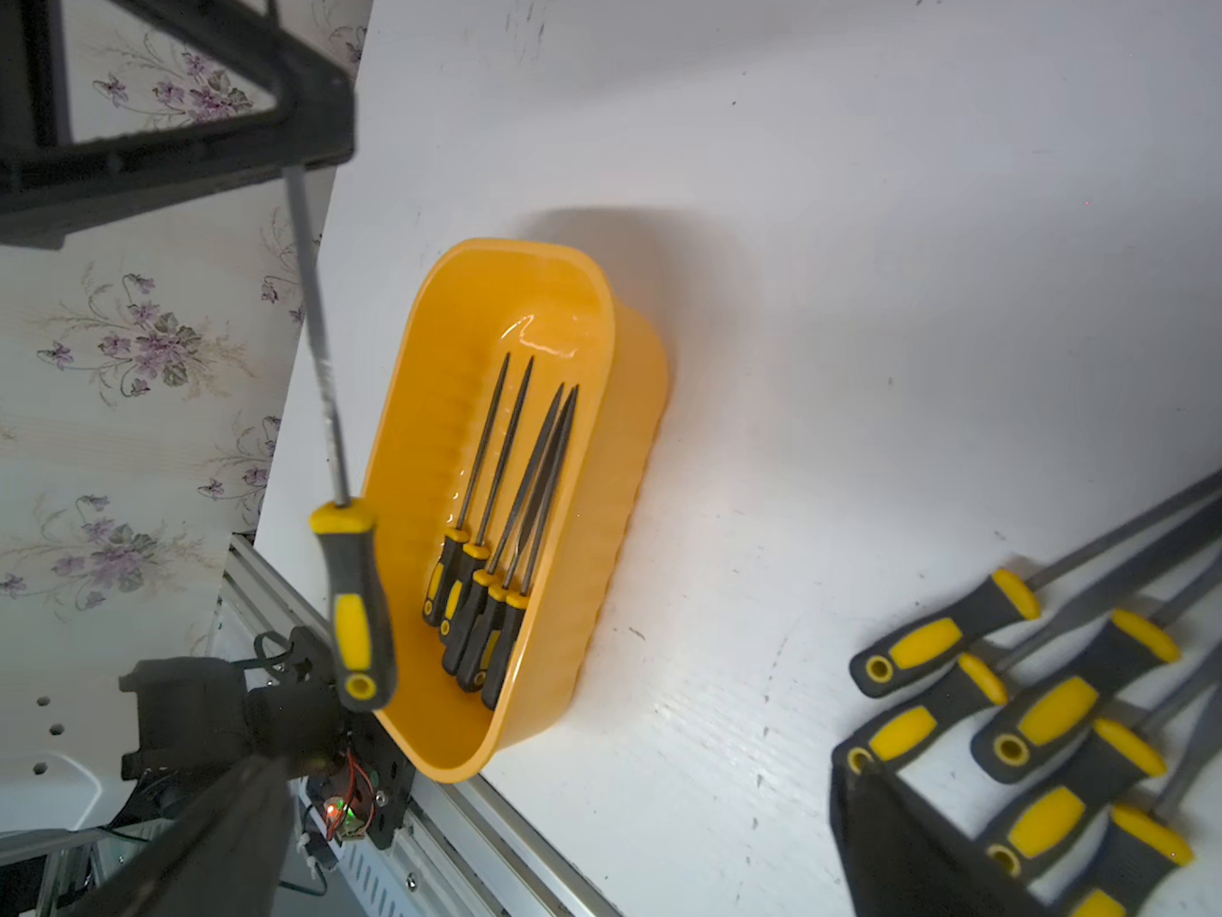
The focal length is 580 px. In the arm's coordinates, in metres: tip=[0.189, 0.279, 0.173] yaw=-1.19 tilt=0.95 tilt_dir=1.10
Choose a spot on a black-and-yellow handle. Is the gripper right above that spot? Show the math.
Black-and-yellow handle: at (908, 653)
Going straight down, the gripper lands at: (847, 681)
Offset right in the image ≈ 0.021 m
Offset up in the image ≈ 0.011 m
Image right, in the arm's axes = (cos(yaw), sin(yaw)) = (cos(-1.19), sin(-1.19)) = (0.372, -0.928)
Image up, in the arm's axes = (-sin(yaw), cos(yaw)) = (0.928, 0.372)
Move = offset right × image right + offset up × image up = 0.021 × (0.372, -0.928) + 0.011 × (0.928, 0.372) = (0.018, -0.015) m
New position = tip + move = (0.189, 0.279) + (0.018, -0.015) = (0.207, 0.264) m
Length of the move = √(0.018² + (-0.015)²) = 0.023 m
Lined up (within 0.02 m)? 0.023 ≥ 0.02, so no
